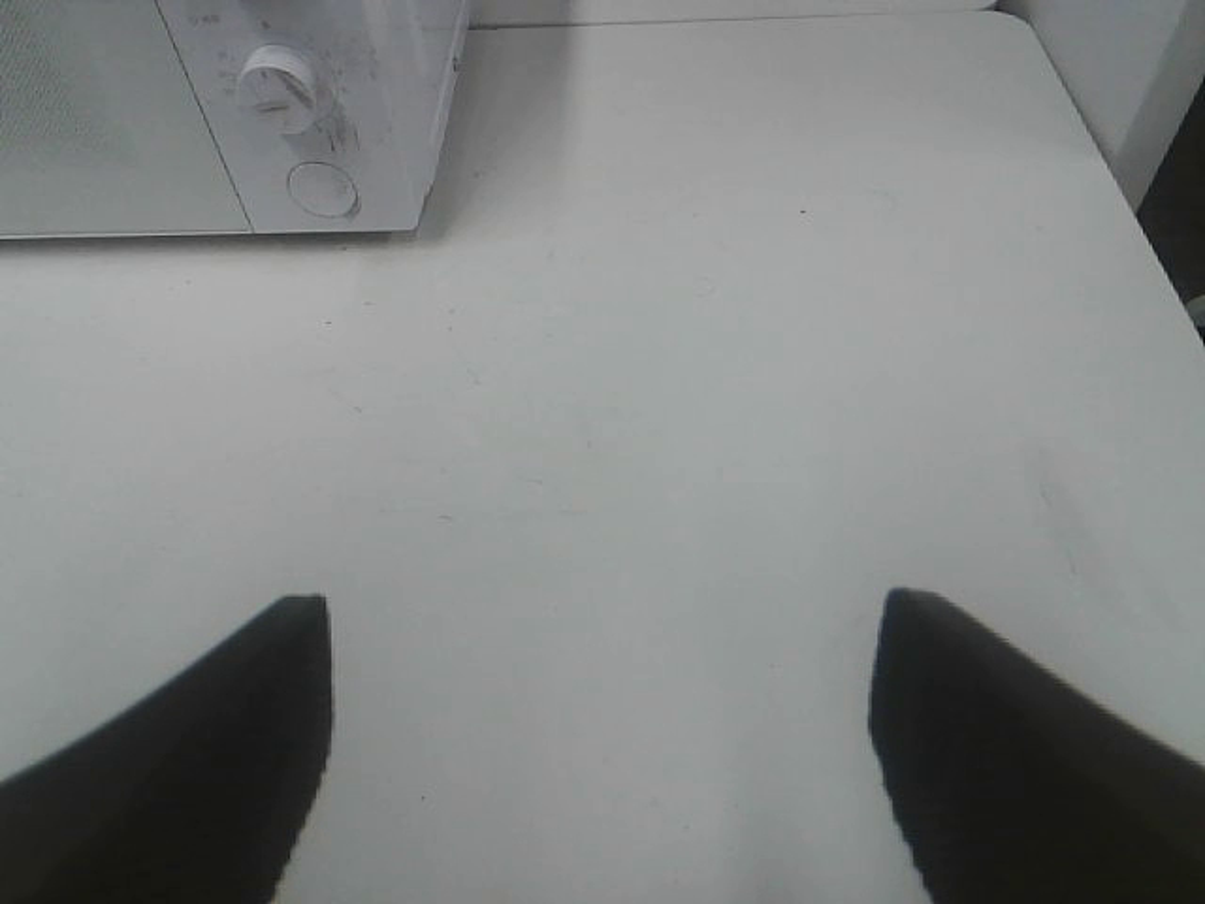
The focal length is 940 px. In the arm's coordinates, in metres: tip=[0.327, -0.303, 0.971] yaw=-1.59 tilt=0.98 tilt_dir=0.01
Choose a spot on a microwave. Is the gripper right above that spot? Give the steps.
Microwave: at (160, 117)
Spot straight below the gripper: below the picture
Gap right in the picture ~ -0.220 m
Gap up in the picture ~ 0.351 m
Picture right, in the arm's axes = (cos(yaw), sin(yaw)) = (cos(-1.59), sin(-1.59)) = (-0.019, -1.000)
Picture up, in the arm's axes = (-sin(yaw), cos(yaw)) = (1.000, -0.019)
Move = gap right * picture right + gap up * picture up = -0.220 * (-0.019, -1.000) + 0.351 * (1.000, -0.019) = (0.355, 0.213) m
New position = tip + move = (0.327, -0.303) + (0.355, 0.213) = (0.682, -0.090) m
Length of the move = sqrt(0.355**2 + 0.213**2) = 0.414 m
Lined up (within 0.02 m)? 0.414 >= 0.02, so no
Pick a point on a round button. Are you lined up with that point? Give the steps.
Round button: at (321, 187)
Spot straight below the gripper: below the picture
Gap right in the picture ~ -0.151 m
Gap up in the picture ~ 0.345 m
Picture right, in the arm's axes = (cos(yaw), sin(yaw)) = (cos(-1.59), sin(-1.59)) = (-0.019, -1.000)
Picture up, in the arm's axes = (-sin(yaw), cos(yaw)) = (1.000, -0.019)
Move = gap right * picture right + gap up * picture up = -0.151 * (-0.019, -1.000) + 0.345 * (1.000, -0.019) = (0.348, 0.144) m
New position = tip + move = (0.327, -0.303) + (0.348, 0.144) = (0.675, -0.159) m
Length of the move = sqrt(0.348**2 + 0.144**2) = 0.377 m
Lined up (within 0.02 m)? 0.377 >= 0.02, so no
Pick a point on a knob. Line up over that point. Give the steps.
Knob: at (283, 83)
Spot straight below the gripper: below the picture
Gap right in the picture ~ -0.146 m
Gap up in the picture ~ 0.333 m
Picture right, in the arm's axes = (cos(yaw), sin(yaw)) = (cos(-1.59), sin(-1.59)) = (-0.019, -1.000)
Picture up, in the arm's axes = (-sin(yaw), cos(yaw)) = (1.000, -0.019)
Move = gap right * picture right + gap up * picture up = -0.146 * (-0.019, -1.000) + 0.333 * (1.000, -0.019) = (0.336, 0.140) m
New position = tip + move = (0.327, -0.303) + (0.336, 0.140) = (0.663, -0.163) m
Length of the move = sqrt(0.336**2 + 0.140**2) = 0.364 m
Lined up to begin with (within 0.02 m)? 0.364 >= 0.02, so no
